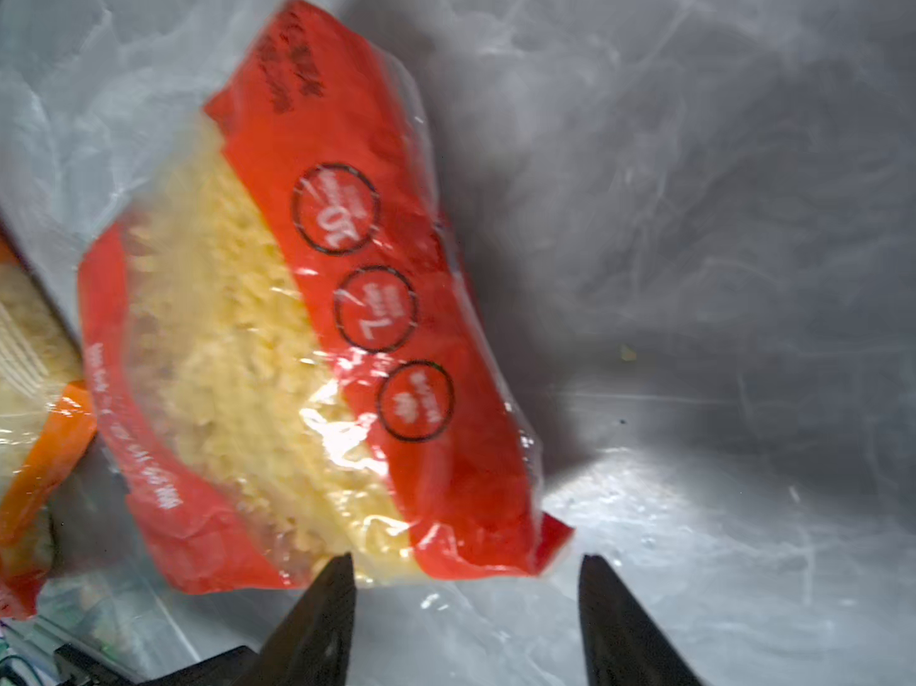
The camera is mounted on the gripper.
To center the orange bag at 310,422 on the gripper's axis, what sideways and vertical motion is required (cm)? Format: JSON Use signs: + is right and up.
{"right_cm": -4.2, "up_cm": 1.2}
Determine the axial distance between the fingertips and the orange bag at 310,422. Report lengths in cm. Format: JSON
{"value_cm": 3.6}
